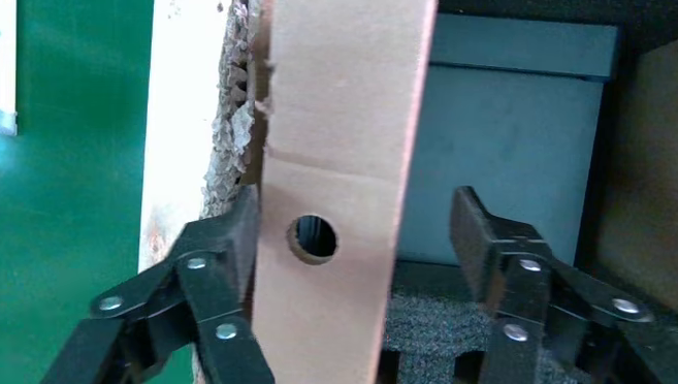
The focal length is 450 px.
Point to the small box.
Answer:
(335, 197)

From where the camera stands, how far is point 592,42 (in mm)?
332

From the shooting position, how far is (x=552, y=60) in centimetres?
34.1

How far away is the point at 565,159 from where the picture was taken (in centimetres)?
36.8

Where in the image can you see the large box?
(237,135)

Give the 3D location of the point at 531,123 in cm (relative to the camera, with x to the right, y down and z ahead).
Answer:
(15.7, -5.6, 36.8)

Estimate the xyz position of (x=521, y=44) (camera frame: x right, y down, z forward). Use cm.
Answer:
(13.9, -11.2, 34.2)

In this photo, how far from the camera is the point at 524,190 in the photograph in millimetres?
378

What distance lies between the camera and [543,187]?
1.229 ft

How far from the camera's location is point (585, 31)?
0.330 meters

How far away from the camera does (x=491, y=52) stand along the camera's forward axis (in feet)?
1.141

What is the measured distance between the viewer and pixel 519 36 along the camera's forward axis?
1.120ft
